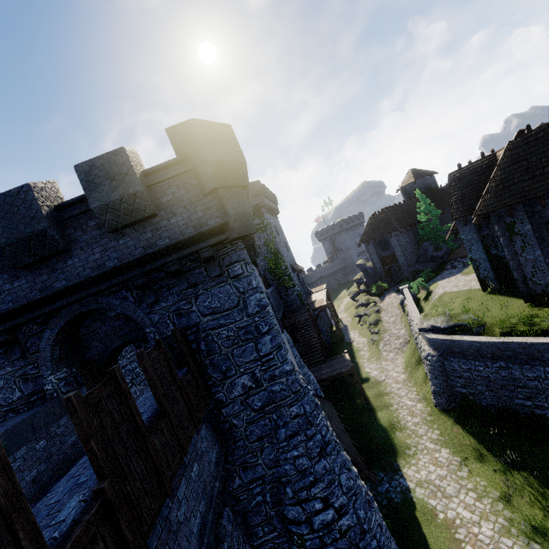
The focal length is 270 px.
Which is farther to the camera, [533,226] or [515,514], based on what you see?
[533,226]

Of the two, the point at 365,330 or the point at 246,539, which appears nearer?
the point at 246,539

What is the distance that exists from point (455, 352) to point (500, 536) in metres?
7.97

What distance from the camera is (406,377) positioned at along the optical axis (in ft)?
72.0

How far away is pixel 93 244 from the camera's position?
744 centimetres

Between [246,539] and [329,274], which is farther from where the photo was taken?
[329,274]

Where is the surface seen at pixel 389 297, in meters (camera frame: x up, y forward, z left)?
(-3.04, 36.75, -15.33)

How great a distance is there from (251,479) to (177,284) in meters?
6.19

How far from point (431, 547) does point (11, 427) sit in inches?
592

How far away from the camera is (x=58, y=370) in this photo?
8016 mm

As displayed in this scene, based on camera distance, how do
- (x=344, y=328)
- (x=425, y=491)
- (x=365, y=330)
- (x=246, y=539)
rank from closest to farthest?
(x=246, y=539) → (x=425, y=491) → (x=365, y=330) → (x=344, y=328)

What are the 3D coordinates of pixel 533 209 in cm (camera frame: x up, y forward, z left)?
(342, 1451, -1371)

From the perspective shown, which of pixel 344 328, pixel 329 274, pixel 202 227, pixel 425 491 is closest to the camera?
pixel 202 227

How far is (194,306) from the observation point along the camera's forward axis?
26.4 ft

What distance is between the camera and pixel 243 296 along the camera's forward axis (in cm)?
812

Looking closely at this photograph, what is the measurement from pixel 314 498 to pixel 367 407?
1409cm

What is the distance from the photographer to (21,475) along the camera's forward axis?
6051 millimetres

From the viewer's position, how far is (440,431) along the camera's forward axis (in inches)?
626

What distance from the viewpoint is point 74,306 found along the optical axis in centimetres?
782

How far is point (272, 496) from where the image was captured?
8203mm

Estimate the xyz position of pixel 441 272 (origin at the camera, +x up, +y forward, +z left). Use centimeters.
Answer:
(25, 3178, -1932)

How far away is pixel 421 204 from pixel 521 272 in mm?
23446

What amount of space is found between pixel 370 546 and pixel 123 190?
1197 cm
